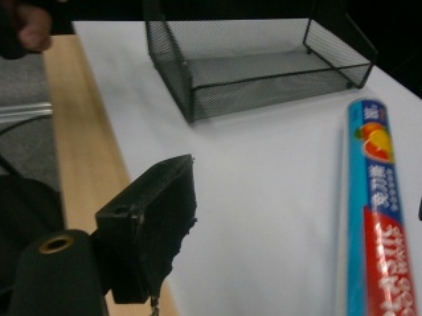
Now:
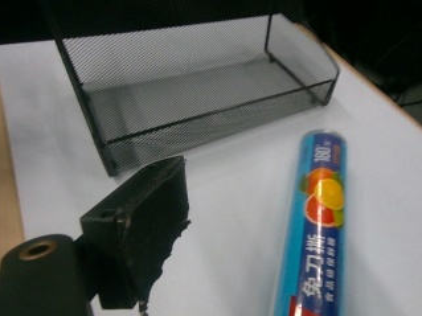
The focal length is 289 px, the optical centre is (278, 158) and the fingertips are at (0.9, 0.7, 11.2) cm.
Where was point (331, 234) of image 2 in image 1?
[389, 167]
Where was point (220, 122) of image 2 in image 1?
[271, 87]
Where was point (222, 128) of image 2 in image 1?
[274, 95]
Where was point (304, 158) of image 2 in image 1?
[355, 116]
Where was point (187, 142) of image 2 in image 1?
[245, 102]
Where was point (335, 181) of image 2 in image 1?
[385, 132]
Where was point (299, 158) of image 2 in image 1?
[349, 118]
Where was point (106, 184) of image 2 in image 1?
[184, 131]
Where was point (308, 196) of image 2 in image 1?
[365, 141]
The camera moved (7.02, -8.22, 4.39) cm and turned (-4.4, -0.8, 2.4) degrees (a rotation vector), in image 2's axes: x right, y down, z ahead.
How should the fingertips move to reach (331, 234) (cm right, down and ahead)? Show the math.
Same point in image 1: (389, 167)
Lens distortion: small
Without the rotation = (389, 167) rotated by (4.4, 0.8, -2.4) degrees = (394, 140)
Shift in y = 140 - 234 = -94 px
Pixels from centre = 140 - 158 = -18 px
Depth = (focal length × move down - pixels from centre × move ahead) / shift = (289 × (-8.22) - (-18) × 4.39) / (-94) = (-2375.58 - (-79.02)) / (-94) = -2296.56 / (-94) = 24.4 cm
Right of the camera = (x - centre x) × depth / focal length = (331 - 278) × 24.4 / 289 = 4.5 cm
Down from the camera = (y - centre y) × depth / focal length = (234 - 158) × 24.4 / 289 = 6.4 cm
Offset = (right, down, depth) - fingertips = (4.5, 6.4, 24.4) - (0.9, 0.7, 11.2) = (3.6, 5.7, 13.2) cm
If I closed now, would that point be between the fingertips? no
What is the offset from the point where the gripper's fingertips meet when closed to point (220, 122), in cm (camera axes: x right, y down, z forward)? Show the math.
Same point in image 1: (271, 87)
Lens distortion: small
Without the rotation = (271, 87) rotated by (4.4, 0.8, -2.4) degrees = (271, 63)
Shift in y = 63 - 122 = -59 px
Pixels from centre = 63 - 158 = -95 px
Depth = (focal length × move down - pixels from centre × move ahead) / shift = (289 × (-8.22) - (-95) × 4.39) / (-59) = (-2375.58 - (-417.05)) / (-59) = -1958.53 / (-59) = 33.2 cm
Right of the camera = (x - centre x) × depth / focal length = (220 - 278) × 33.2 / 289 = -6.7 cm
Down from the camera = (y - centre y) × depth / focal length = (122 - 158) × 33.2 / 289 = -4.1 cm
Offset = (right, down, depth) - fingertips = (-6.7, -4.1, 33.2) - (0.9, 0.7, 11.2) = (-7.6, -4.8, 22.0) cm
If I closed now, would that point be between the fingertips? no
